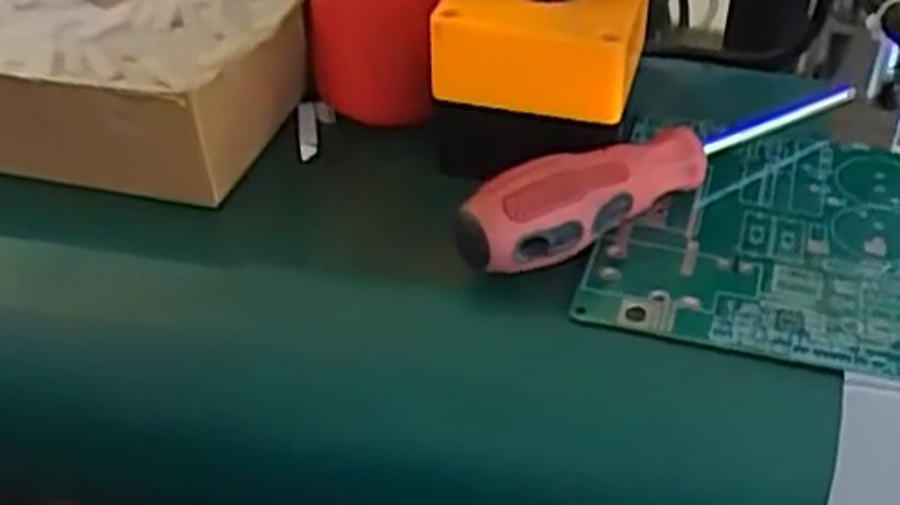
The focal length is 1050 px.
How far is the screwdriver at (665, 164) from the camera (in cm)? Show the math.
Opposite edges: (460, 252), (845, 84)
Actual size across the line of sight ≈ 15.9 cm
Size in the image = √((845 - 460)² + (252 - 84)²) = 420 px
Distance = focal length · actual size / size in the image = 1050 · 15.9 / 420 = 39.8 cm
